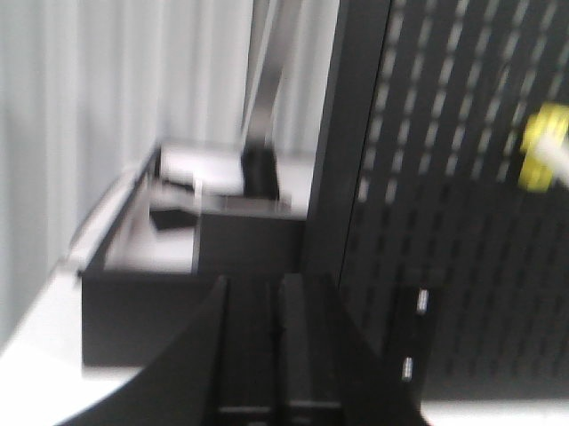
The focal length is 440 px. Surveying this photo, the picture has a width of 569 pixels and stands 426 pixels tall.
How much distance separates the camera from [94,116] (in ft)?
2.978

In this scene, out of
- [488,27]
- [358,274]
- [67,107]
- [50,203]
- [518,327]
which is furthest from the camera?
[50,203]

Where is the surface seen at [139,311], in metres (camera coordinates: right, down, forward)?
(-0.085, 0.075, 0.279)

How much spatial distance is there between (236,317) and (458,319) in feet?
0.737

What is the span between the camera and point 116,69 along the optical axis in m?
0.894

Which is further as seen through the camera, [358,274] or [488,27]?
[358,274]

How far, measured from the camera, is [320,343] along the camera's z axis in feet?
0.276

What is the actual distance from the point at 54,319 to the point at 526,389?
0.337 meters

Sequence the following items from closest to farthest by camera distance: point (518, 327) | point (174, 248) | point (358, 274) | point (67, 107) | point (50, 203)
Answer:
1. point (358, 274)
2. point (518, 327)
3. point (174, 248)
4. point (67, 107)
5. point (50, 203)

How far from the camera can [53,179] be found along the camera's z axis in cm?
93.3

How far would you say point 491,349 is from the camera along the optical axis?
0.285 metres

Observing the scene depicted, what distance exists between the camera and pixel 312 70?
943 mm

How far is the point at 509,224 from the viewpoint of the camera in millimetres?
257

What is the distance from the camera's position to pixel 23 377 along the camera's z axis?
27.0cm

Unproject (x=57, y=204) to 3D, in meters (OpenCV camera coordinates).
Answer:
(-0.464, 0.022, 0.947)

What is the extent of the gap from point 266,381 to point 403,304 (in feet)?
0.674

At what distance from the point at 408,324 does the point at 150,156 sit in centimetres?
38.3

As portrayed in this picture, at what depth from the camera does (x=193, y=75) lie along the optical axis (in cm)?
91.8

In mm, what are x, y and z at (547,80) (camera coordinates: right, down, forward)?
(144, -60, 232)

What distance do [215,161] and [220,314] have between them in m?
0.583

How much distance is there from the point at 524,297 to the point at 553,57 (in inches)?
5.68

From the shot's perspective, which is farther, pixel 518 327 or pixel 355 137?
pixel 518 327
